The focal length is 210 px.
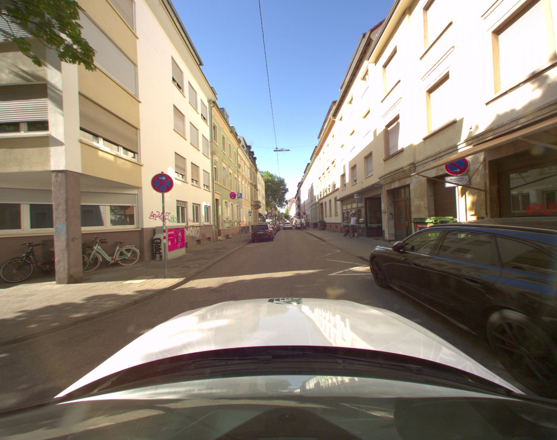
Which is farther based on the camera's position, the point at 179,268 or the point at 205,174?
the point at 205,174

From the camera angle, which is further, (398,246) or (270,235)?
(270,235)

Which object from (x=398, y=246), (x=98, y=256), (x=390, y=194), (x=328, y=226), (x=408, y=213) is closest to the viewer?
(x=398, y=246)

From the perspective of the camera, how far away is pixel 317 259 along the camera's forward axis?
8319 millimetres

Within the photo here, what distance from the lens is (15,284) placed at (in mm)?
5853

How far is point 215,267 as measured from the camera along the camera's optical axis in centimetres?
781

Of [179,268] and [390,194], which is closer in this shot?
[179,268]

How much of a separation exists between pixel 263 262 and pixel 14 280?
733 cm

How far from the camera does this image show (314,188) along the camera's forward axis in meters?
37.7

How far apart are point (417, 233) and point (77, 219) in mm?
8492

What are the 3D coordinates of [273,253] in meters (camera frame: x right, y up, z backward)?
(-0.45, -1.68, -10.24)

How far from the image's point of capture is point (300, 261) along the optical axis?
26.0 feet

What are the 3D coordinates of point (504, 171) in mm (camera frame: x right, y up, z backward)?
(6031, 1254, -5648)

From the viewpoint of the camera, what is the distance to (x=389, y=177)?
11.1 metres

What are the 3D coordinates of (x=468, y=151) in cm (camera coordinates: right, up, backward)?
(453, 161, -507)

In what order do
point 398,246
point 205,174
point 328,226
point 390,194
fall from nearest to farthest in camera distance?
1. point 398,246
2. point 390,194
3. point 205,174
4. point 328,226

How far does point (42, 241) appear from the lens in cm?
682

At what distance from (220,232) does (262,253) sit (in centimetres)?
967

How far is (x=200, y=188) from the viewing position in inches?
584

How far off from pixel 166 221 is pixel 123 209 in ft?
6.51

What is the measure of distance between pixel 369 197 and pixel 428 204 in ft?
20.9

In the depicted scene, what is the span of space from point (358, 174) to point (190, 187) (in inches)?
469

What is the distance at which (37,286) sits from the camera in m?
5.43
